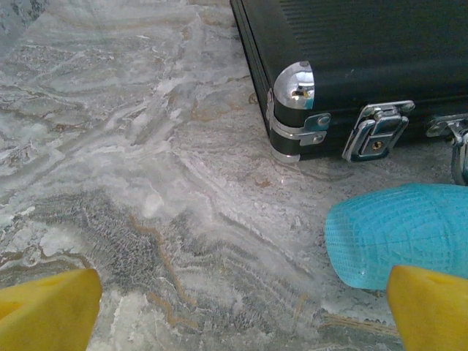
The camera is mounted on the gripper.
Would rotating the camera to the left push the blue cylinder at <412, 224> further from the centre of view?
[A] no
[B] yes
B

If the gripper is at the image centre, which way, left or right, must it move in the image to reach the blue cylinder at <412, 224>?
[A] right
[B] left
A

